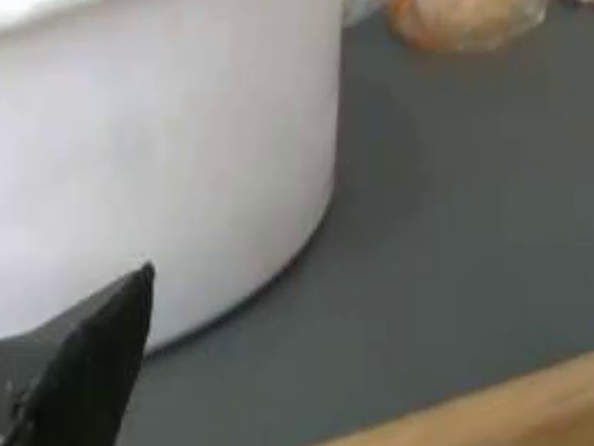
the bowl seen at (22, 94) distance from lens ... 174 millimeters
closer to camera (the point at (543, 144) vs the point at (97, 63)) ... the point at (97, 63)
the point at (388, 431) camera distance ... 185 millimeters
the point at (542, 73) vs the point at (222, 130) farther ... the point at (542, 73)
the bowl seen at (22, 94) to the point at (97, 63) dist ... 18 millimeters
